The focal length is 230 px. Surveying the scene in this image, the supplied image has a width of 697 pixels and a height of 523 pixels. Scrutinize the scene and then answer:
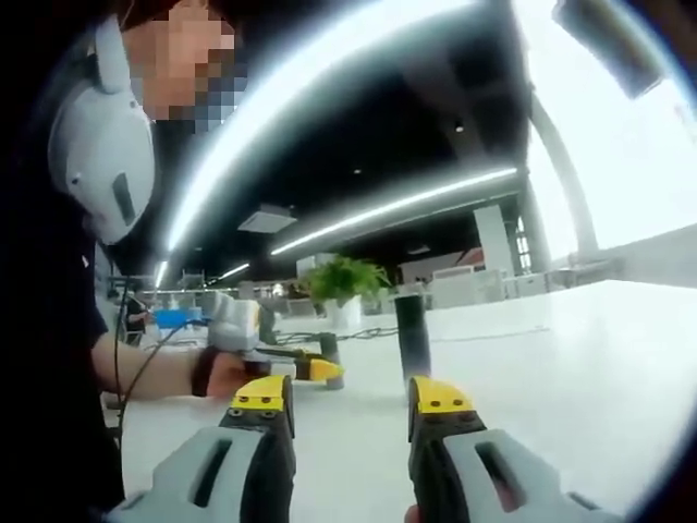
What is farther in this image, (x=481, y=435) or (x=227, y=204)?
(x=227, y=204)

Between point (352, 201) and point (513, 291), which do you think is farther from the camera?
point (352, 201)

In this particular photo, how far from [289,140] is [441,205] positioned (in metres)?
3.225

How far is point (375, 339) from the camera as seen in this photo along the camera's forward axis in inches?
24.99

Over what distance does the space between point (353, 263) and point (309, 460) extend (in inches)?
33.82

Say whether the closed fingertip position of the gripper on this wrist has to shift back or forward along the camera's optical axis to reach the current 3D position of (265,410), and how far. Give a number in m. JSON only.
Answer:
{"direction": "back", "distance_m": 0.057}

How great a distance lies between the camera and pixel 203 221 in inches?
138.01

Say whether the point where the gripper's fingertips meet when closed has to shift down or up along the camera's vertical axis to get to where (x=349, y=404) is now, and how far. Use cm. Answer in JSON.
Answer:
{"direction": "down", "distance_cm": 11.3}

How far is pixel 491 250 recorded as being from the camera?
14.387 ft

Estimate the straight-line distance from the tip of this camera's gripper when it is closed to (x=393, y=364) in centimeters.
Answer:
29.1

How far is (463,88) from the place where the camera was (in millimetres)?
1654

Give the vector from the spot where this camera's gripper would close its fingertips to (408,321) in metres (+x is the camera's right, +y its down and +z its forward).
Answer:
(0.039, 0.000, 0.100)

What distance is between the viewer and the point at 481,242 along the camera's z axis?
14.758ft

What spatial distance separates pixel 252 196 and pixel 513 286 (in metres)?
3.887

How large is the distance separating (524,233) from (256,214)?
5479 mm

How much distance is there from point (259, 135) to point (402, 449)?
9.132ft

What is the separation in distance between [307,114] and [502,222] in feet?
14.289

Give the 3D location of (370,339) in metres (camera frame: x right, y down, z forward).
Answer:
(0.033, 0.206, 0.643)

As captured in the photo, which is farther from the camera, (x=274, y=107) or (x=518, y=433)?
(x=274, y=107)

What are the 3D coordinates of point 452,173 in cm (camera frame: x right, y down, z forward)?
(151.3, -152.8, 332.2)

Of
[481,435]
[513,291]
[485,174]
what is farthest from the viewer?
[485,174]

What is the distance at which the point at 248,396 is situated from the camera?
7.9 centimetres

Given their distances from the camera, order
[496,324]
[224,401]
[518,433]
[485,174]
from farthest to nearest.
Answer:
[485,174] > [496,324] > [224,401] > [518,433]

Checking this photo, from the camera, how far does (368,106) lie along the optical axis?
1.967m

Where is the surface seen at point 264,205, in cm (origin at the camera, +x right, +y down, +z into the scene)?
(-161.7, -105.7, 358.1)

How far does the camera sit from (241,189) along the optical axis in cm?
297.9

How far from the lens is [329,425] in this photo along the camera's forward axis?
0.654 feet
